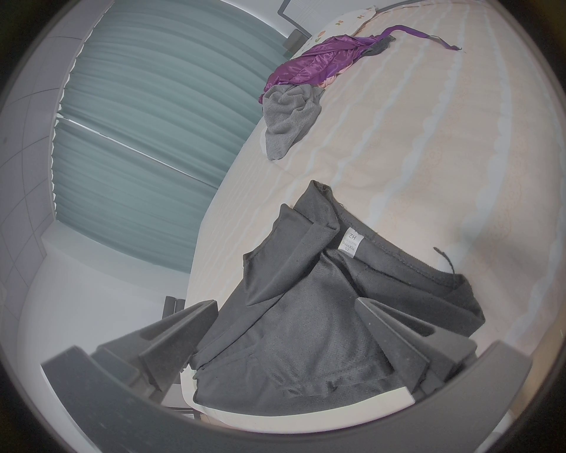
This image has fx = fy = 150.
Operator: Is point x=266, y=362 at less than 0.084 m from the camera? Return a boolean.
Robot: False
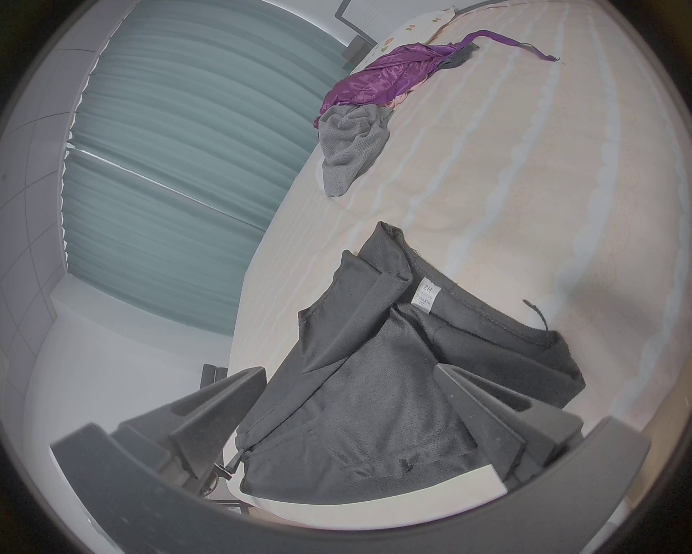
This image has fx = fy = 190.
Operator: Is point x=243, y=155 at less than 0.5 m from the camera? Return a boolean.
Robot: False
